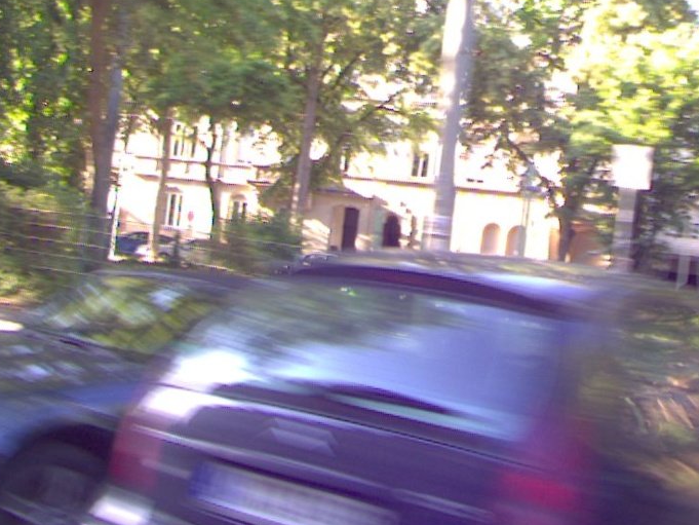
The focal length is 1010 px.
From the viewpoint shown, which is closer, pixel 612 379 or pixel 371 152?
pixel 612 379

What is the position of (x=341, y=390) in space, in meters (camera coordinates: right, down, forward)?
(-0.02, 0.36, 2.95)

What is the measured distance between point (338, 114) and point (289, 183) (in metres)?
3.48

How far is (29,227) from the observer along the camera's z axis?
15814 millimetres

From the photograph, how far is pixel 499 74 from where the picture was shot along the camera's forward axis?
3212cm

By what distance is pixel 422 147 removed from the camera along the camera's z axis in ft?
168

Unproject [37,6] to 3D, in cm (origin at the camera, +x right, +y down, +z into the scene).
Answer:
(-773, -618, 2691)

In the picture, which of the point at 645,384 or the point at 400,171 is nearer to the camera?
the point at 645,384

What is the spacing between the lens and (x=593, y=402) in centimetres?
254

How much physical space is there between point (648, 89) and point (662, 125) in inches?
131

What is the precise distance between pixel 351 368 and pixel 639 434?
87 cm

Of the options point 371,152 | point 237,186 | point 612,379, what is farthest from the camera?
point 237,186

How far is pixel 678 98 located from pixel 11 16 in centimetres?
1446

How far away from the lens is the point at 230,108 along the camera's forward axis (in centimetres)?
2610

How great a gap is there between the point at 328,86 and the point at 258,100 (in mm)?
18008

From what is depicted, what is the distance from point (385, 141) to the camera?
152ft

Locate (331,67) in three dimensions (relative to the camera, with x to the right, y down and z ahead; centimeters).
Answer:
(-71, -824, 4526)

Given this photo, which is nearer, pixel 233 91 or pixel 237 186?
pixel 233 91

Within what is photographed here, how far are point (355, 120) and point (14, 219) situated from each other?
30.2m

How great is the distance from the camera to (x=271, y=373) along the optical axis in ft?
9.87

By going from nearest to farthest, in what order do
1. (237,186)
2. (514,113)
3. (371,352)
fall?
1. (371,352)
2. (514,113)
3. (237,186)

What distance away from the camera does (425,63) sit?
32.6m

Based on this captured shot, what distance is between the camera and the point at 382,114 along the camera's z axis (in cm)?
4521
